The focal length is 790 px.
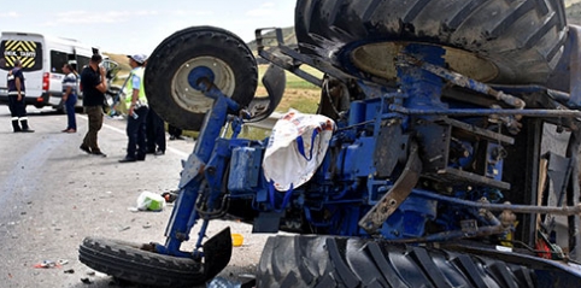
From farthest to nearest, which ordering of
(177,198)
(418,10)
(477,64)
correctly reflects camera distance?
(177,198) > (477,64) > (418,10)

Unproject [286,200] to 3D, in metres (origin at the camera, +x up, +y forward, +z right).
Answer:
(-0.31, 4.40, -0.02)

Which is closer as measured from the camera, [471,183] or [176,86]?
[471,183]

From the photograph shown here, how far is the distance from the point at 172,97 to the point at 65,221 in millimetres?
2744

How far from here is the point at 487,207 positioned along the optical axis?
3.52 meters

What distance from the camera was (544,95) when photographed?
385 cm

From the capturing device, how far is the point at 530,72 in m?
3.55

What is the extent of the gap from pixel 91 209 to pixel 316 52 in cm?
443

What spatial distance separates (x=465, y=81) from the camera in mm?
3591

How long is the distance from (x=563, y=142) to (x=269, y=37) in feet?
7.06

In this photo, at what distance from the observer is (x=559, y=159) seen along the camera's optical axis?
4304mm

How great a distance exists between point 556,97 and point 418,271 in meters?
1.16

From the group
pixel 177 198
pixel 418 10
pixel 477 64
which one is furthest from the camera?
pixel 177 198

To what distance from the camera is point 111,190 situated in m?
9.25

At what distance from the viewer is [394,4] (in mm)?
3276

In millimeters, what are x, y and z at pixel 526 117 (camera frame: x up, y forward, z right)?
(145, 4283, 1283)

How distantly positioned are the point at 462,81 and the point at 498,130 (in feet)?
1.43

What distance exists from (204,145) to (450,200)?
1.77 meters

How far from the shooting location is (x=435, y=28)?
10.7 feet

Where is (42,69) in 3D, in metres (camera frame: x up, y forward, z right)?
(2.29, 24.62, -7.58)

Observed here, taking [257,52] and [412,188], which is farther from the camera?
[257,52]

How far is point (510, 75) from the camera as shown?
12.2 feet

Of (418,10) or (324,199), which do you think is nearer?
(418,10)
